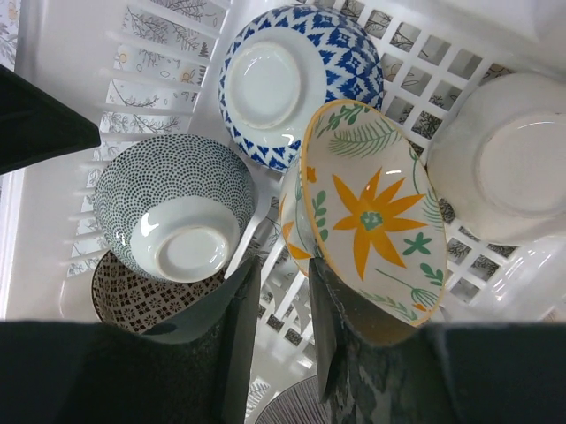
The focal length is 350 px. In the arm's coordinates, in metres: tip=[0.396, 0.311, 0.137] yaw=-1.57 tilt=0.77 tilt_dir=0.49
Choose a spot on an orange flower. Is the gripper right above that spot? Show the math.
Orange flower: at (372, 218)
Where the gripper would land: (300, 248)
Gap right in the picture ≈ 0.023 m
Gap up in the picture ≈ 0.005 m
Picture right, in the arm's axes = (cos(yaw), sin(yaw)) = (cos(-1.57), sin(-1.57)) = (0.001, -1.000)
Picture up, in the arm's axes = (-sin(yaw), cos(yaw)) = (1.000, 0.001)
Move = gap right × picture right + gap up × picture up = 0.023 × (0.001, -1.000) + 0.005 × (1.000, 0.001) = (0.005, -0.023) m
Goal = tip + move = (0.396, 0.311) + (0.005, -0.023) = (0.401, 0.288) m
Length of the move = √(0.005² + (-0.023)²) = 0.024 m
Lined up (within 0.02 m)? 0.024 ≥ 0.02, so no
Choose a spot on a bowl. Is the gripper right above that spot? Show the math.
Bowl: at (299, 57)
Where the gripper would land: (300, 248)
Gap right in the picture ≈ -0.021 m
Gap up in the picture ≈ 0.096 m
Picture right, in the arm's axes = (cos(yaw), sin(yaw)) = (cos(-1.57), sin(-1.57)) = (0.001, -1.000)
Picture up, in the arm's axes = (-sin(yaw), cos(yaw)) = (1.000, 0.001)
Move = gap right × picture right + gap up × picture up = -0.021 × (0.001, -1.000) + 0.096 × (1.000, 0.001) = (0.096, 0.021) m
Goal = tip + move = (0.396, 0.311) + (0.096, 0.021) = (0.492, 0.332) m
Length of the move = √(0.096² + 0.021²) = 0.098 m
Lined up (within 0.02 m)? 0.098 ≥ 0.02, so no
